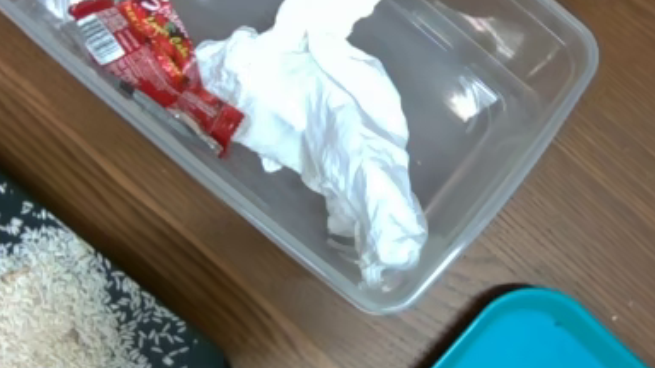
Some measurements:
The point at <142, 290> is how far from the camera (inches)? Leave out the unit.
13.9
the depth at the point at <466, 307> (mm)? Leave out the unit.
370
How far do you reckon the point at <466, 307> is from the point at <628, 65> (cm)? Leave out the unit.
21.5
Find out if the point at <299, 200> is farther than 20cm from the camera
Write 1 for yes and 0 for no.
1
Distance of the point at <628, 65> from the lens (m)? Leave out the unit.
0.404
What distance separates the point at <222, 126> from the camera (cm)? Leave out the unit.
31.9
